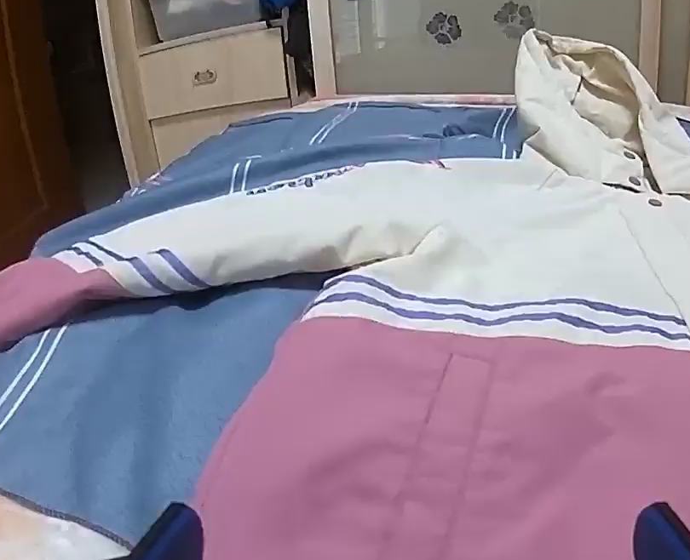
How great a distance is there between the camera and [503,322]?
29.5cm

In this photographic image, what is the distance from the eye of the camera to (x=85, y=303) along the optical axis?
0.360 m

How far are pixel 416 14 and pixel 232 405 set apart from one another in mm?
1121

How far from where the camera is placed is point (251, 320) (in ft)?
1.090

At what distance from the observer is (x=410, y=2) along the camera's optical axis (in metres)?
1.108

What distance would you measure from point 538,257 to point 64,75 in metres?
3.014

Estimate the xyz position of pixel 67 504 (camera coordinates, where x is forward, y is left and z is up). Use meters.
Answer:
(0.242, 0.159, -0.116)

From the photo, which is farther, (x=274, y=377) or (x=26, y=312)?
(x=26, y=312)

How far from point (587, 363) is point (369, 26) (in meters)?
1.116

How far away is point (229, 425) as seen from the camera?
0.797 feet

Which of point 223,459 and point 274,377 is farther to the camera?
point 274,377

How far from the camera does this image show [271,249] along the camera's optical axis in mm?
360

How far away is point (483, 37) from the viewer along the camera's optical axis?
111.7cm

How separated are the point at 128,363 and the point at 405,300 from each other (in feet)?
0.597

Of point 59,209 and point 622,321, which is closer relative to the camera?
point 622,321

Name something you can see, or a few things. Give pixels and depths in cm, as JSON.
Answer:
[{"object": "bed", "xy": [91, 412], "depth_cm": 29.0}]

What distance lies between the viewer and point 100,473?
0.253 metres

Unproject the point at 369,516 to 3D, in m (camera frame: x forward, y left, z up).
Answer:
(0.198, -0.008, -0.096)
